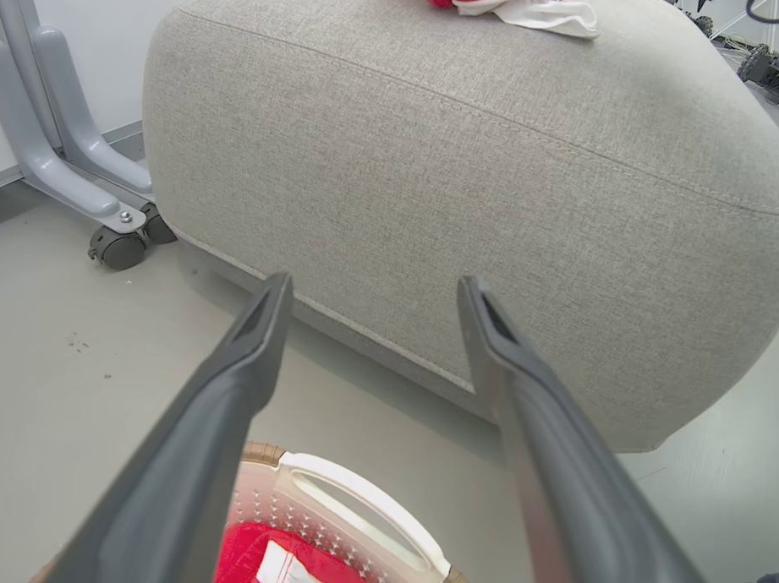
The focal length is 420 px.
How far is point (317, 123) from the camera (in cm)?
29.2
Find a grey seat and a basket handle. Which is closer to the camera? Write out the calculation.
Grey seat: at (480, 169), depth ~ 26.0 cm
Basket handle: at (363, 498), depth ~ 23.0 cm
Depths: 23.0 < 26.0
Answer: basket handle
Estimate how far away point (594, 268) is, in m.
0.252
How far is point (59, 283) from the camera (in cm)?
49.7
